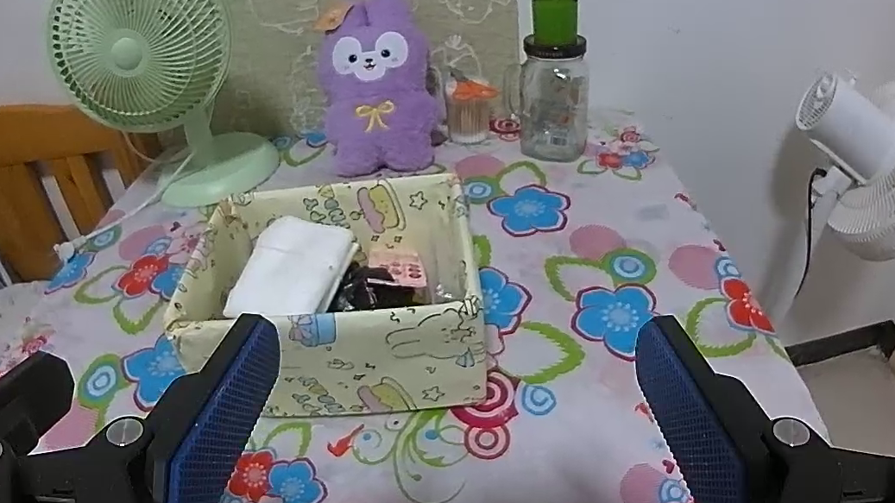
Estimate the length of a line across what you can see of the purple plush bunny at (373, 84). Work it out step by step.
Physical span: about 12.5 cm
Opposite edges: (323, 90), (427, 78)
Span in the image = sqrt((427 - 323)^2 + (90 - 78)^2) = 105 px
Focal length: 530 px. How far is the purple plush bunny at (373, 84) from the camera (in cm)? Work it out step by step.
Depth = focal length * physical span / span in the image = 530 * 12.5 / 105 = 63.1 cm
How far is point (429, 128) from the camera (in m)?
0.622
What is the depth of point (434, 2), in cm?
66.4
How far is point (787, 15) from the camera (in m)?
0.663
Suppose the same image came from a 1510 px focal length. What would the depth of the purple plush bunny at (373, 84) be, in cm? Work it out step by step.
Depth = focal length * physical span / span in the image = 1510 * 12.5 / 105 = 179.8 cm
